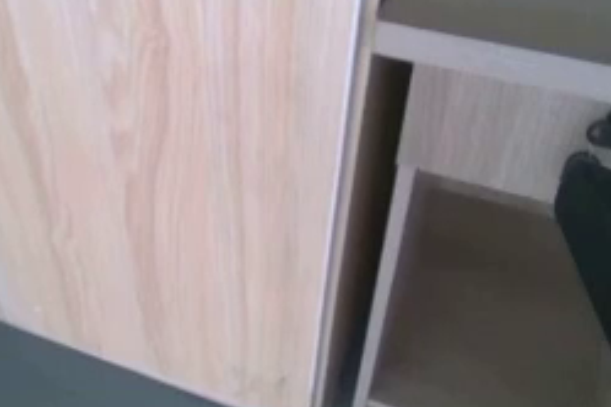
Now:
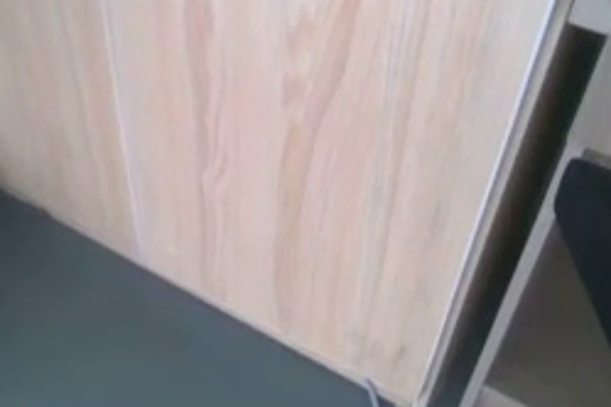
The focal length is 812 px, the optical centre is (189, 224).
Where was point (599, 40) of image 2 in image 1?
[407, 67]
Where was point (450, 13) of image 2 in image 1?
[259, 54]
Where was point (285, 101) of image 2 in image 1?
[117, 154]
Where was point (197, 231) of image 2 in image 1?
[59, 289]
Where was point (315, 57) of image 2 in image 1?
[137, 109]
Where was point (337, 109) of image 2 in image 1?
[169, 157]
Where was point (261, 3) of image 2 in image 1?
[72, 60]
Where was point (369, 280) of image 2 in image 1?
[236, 318]
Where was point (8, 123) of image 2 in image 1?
out of view
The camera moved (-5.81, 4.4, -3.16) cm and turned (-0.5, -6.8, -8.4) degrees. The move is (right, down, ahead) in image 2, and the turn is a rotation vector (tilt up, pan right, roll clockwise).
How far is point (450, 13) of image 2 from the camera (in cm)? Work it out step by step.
Match in image 1: (259, 54)
Lens distortion: small
Corrected for the turn = (259, 54) rotated by (0.5, 6.8, 8.4) degrees = (383, 63)
Disparity in x = 383 - 450 = -67 px
Pixels from centre = 383 - 189 = 194 px
Depth = (focal length × move right - pixels from centre × move ahead) / disparity = (812 × (-5.81) - 194 × (-3.16)) / (-67) = (-4717.72 - (-613.04)) / (-67) = -4104.68 / (-67) = 61.3 cm
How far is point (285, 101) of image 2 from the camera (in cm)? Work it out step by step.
Match in image 1: (117, 154)
Lens distortion: small
Corrected for the turn = (117, 154) rotated by (0.5, 6.8, 8.4) degrees = (225, 144)
Disparity in x = 225 - 285 = -60 px
Pixels from centre = 225 - 189 = 36 px
Depth = (focal length × move right - pixels from centre × move ahead) / disparity = (812 × (-5.81) - 36 × (-3.16)) / (-60) = (-4717.72 - (-113.76)) / (-60) = -4603.96 / (-60) = 76.7 cm
